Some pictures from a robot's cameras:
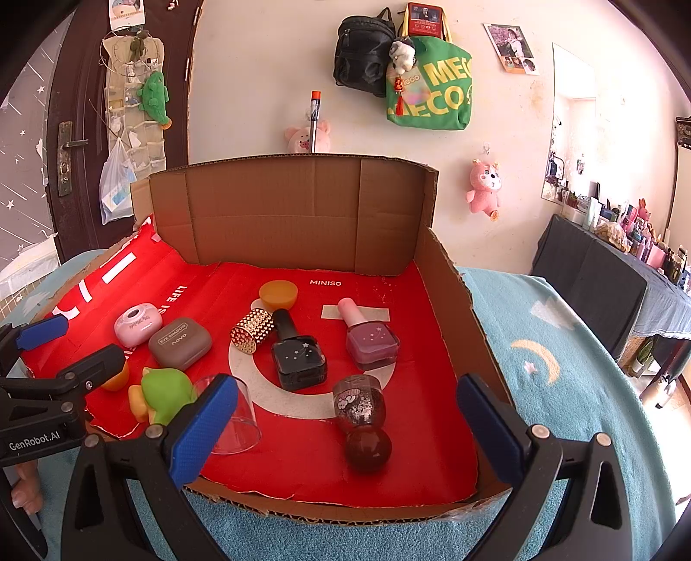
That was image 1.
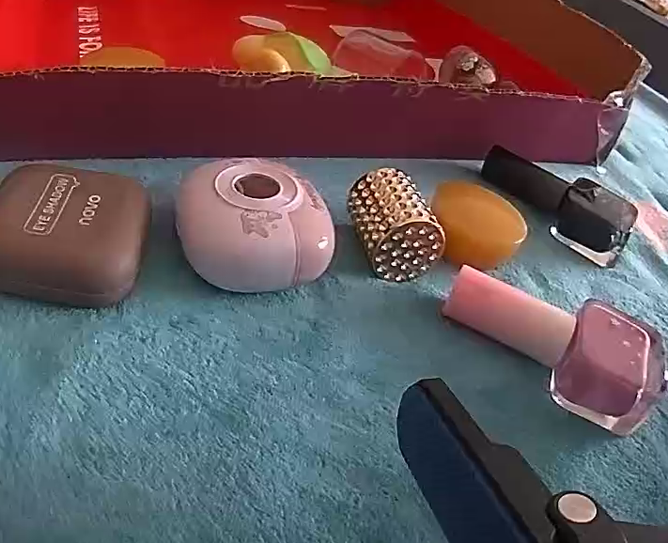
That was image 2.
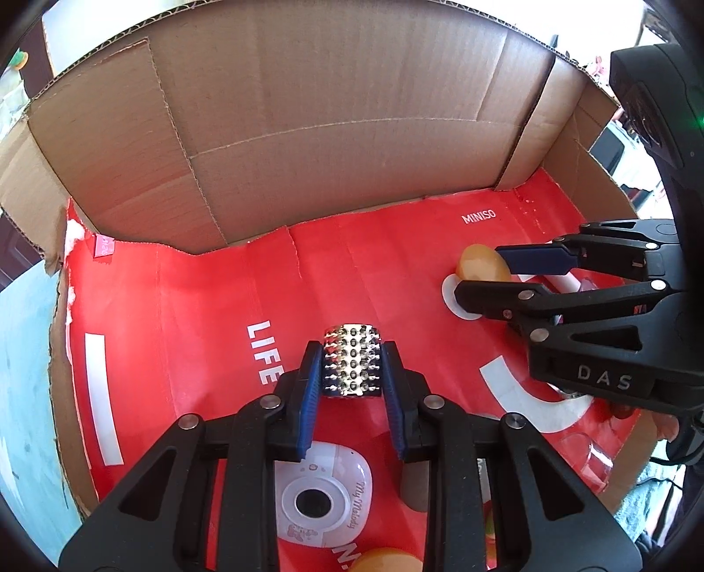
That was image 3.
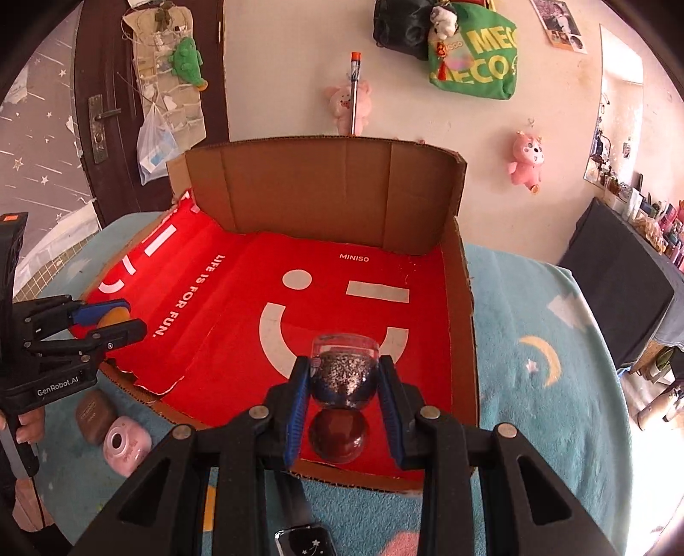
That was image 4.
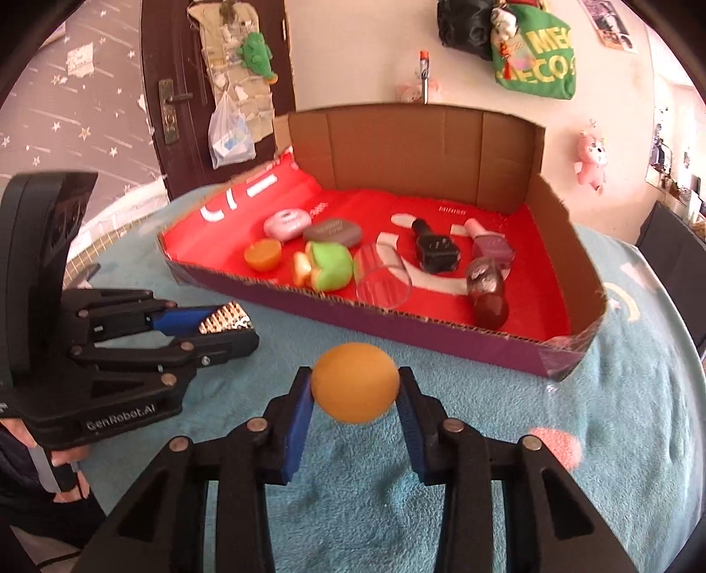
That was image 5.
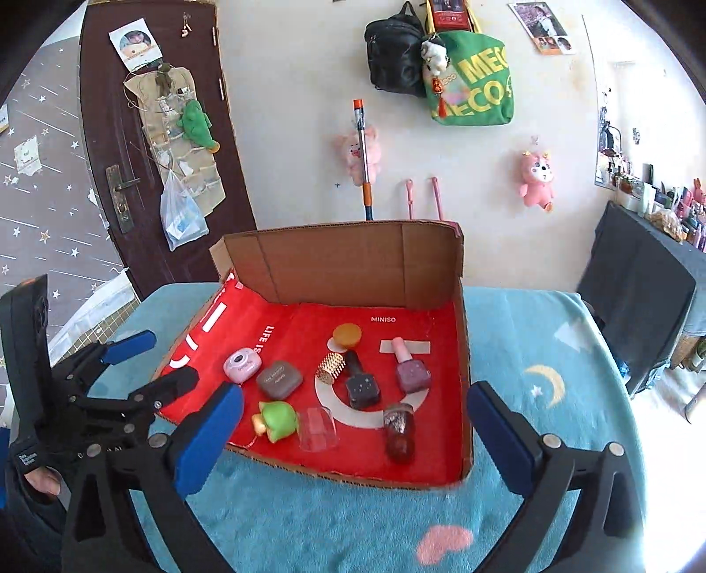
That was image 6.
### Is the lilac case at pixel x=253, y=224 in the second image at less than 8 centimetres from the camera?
no

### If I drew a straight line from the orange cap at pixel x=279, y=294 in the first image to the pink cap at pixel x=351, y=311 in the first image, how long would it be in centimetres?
7.2 centimetres

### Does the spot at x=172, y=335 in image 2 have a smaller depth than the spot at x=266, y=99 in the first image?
yes

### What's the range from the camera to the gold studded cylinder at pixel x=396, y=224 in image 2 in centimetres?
17.7 centimetres

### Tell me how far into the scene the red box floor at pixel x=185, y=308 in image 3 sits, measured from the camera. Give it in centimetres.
12.5 centimetres

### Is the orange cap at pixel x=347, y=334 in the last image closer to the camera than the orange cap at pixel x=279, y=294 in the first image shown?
no

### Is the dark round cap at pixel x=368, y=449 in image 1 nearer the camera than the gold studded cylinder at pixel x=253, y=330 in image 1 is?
yes

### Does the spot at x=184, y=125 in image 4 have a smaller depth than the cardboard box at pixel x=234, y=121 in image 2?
no

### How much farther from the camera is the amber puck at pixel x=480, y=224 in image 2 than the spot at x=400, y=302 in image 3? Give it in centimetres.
5.4 centimetres

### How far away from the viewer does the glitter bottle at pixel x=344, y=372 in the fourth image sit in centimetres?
10.4 centimetres

